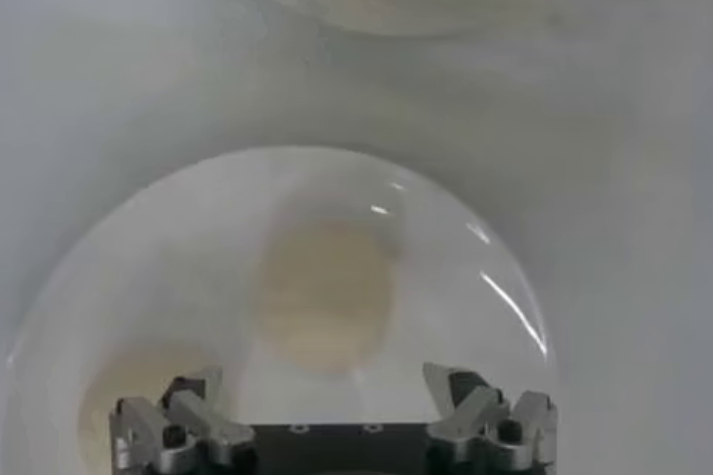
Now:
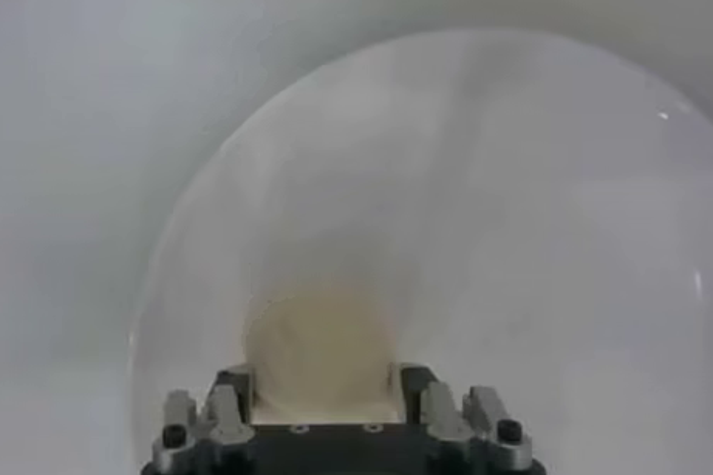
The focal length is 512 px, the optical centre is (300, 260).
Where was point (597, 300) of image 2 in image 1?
[409, 362]
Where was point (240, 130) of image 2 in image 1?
[102, 222]
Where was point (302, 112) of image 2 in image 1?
[157, 206]
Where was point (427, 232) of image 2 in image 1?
[266, 305]
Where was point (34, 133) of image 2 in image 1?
out of view
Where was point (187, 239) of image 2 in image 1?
[55, 310]
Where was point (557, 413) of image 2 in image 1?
hidden
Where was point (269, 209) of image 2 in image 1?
[129, 285]
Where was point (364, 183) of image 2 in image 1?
[211, 264]
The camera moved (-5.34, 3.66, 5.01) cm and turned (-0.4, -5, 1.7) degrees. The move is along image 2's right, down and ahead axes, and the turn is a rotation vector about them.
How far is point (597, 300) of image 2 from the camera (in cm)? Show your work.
Match in image 1: (409, 362)
Lens distortion: small
Corrected for the turn = (409, 362) rotated by (0.4, 5, -1.7) degrees = (460, 357)
Shift in x = 460 - 597 = -137 px
Pixels from centre = 460 - 300 = 160 px
Depth = (focal length * move right - pixels from centre * move ahead) / shift = (512 * (-5.34) - 160 * 5.01) / (-137) = (-2734.08 - 801.6) / (-137) = -3535.68 / (-137) = 25.8 cm
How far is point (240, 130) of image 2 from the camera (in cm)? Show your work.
Match in image 1: (102, 222)
Lens distortion: small
Corrected for the turn = (102, 222) rotated by (0.4, 5, -1.7) degrees = (151, 225)
Shift in y = 225 - 130 = 95 px
Pixels from centre = 225 - 260 = -35 px
Depth = (focal length * move down - pixels from centre * move ahead) / shift = (512 * 3.66 - (-35) * 5.01) / 95 = (1873.92 - (-175.35)) / 95 = 2049.27 / 95 = 21.6 cm
